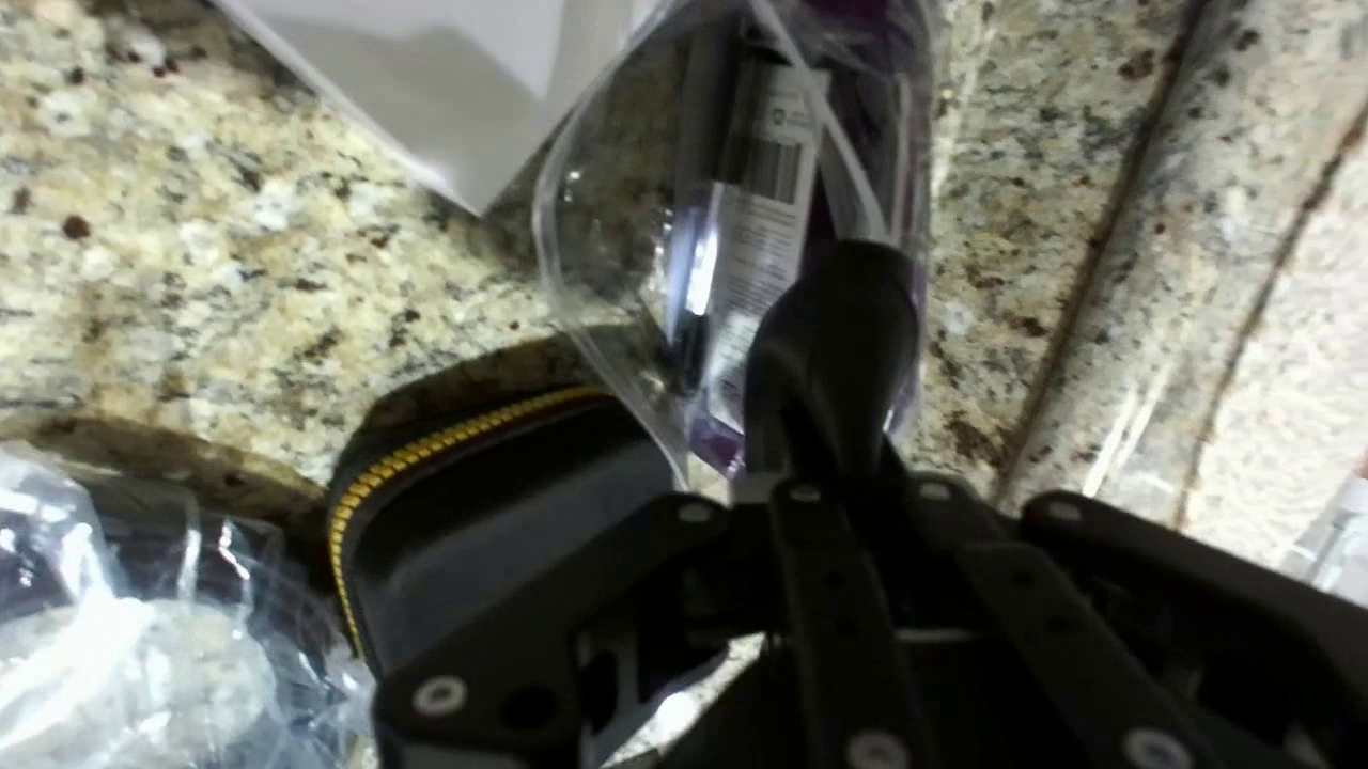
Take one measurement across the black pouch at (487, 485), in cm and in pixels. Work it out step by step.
Physical size ≈ 9.1 cm
Edges: (336, 583), (617, 401)
Size in pixels = √((617 − 336)² + (583 − 401)²) = 335 px
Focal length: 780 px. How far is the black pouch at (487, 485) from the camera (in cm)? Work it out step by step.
Distance = focal length × physical size / size in pixels = 780 × 9.1 / 335 = 21.2 cm
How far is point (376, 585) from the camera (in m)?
0.203
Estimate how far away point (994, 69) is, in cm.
32.2
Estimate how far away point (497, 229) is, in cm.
23.2
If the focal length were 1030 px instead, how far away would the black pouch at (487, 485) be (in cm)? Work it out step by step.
Distance = focal length × physical size / size in pixels = 1030 × 9.1 / 335 = 28.0 cm
